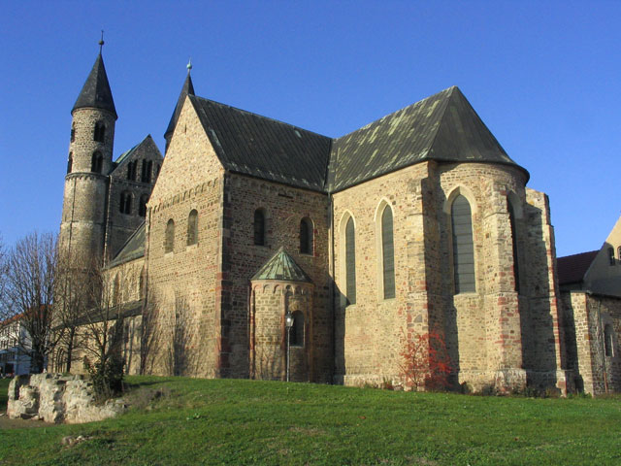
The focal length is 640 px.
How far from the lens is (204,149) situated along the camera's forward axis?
3016cm

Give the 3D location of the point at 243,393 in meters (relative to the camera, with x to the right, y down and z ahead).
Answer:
(-1.99, 4.73, 18.98)

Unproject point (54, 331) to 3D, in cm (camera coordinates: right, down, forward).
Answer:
(-1340, 516, 3375)

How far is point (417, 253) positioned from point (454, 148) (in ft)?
17.6

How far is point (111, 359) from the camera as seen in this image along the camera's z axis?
2145 cm

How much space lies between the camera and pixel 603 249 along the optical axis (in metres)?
39.5

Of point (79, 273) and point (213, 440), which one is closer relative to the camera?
point (213, 440)

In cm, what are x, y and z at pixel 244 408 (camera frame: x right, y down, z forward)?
(-171, 450, 1653)

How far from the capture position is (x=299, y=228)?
30672mm

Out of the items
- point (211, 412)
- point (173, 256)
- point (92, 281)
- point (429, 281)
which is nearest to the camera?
point (211, 412)

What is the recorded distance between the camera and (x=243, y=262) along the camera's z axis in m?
28.1

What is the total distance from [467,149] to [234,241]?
10.8 meters

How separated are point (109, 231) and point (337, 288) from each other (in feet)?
91.0

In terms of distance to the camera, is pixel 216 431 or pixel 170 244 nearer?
pixel 216 431

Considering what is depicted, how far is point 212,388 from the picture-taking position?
65.0ft

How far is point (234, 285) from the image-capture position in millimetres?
27438

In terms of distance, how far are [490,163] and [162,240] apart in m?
16.2

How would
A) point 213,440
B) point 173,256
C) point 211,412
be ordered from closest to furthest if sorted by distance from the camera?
point 213,440 → point 211,412 → point 173,256

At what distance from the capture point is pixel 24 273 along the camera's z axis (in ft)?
114

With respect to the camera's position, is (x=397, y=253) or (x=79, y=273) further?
(x=79, y=273)

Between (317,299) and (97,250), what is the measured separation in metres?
26.8

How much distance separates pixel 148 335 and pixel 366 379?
11.1m

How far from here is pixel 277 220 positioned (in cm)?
2997
